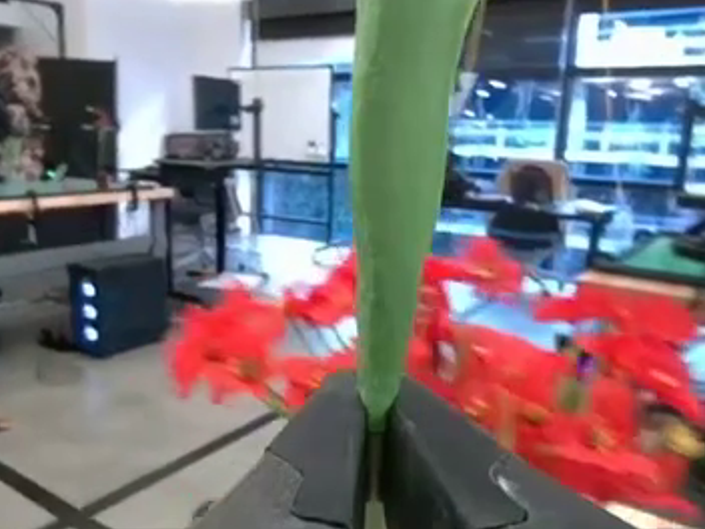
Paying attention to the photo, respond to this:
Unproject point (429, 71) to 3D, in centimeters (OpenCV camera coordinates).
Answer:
(0.9, -2.4, 8.1)

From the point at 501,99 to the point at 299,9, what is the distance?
6.112 ft

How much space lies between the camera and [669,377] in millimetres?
254

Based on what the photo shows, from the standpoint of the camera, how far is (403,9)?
7.9 centimetres

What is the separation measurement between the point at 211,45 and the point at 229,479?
3.648 metres

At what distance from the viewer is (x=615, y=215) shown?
436.9cm

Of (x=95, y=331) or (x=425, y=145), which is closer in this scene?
(x=425, y=145)

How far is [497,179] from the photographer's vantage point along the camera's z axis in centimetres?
464.2

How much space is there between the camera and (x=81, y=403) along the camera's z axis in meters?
2.752

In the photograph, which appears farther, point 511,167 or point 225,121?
point 511,167

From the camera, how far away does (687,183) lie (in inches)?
145.40

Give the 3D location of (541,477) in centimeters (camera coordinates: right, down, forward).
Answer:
(2.0, 2.3, 6.9)

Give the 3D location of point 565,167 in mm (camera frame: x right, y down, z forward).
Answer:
(1414, -644, 4454)

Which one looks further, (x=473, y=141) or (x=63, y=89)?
(x=473, y=141)

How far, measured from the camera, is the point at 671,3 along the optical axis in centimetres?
418.1

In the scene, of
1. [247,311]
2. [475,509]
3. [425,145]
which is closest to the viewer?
[475,509]

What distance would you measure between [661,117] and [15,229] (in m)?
3.850

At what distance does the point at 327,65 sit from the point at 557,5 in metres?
1.789

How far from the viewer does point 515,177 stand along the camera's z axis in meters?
4.560

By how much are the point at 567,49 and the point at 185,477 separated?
145.57 inches

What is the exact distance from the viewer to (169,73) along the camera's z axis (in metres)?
4.588

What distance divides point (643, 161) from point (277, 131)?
2829 mm

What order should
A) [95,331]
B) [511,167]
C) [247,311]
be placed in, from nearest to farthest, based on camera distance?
[247,311], [95,331], [511,167]
